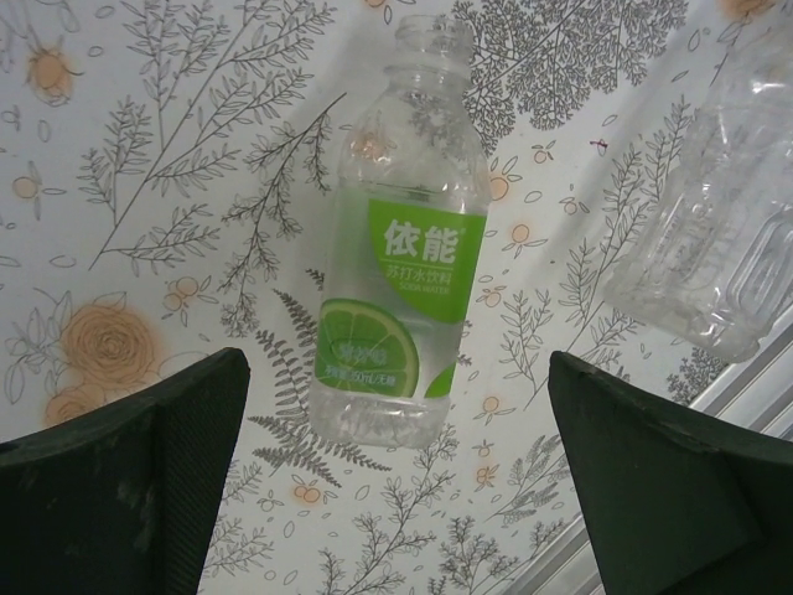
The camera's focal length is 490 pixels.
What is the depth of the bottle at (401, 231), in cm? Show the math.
Actual size ≈ 5.4 cm
Endpoints: (333, 221), (480, 244)
Size in pixels = √((480 − 333)² + (244 − 221)²) = 149 px
Depth = focal length × actual size ÷ size in pixels = 490 × 5.4 ÷ 149 = 17.8 cm
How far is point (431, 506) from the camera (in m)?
0.265
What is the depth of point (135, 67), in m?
0.198
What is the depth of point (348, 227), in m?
0.171
